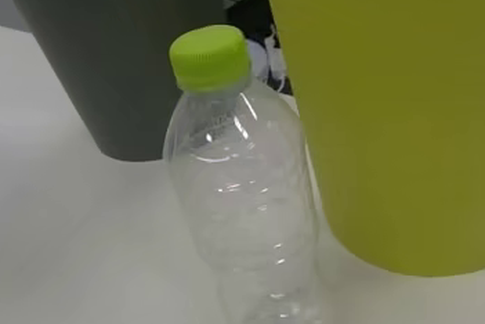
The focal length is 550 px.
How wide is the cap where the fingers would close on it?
Approx. 31 millimeters.
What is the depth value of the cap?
Approx. 209 millimeters.
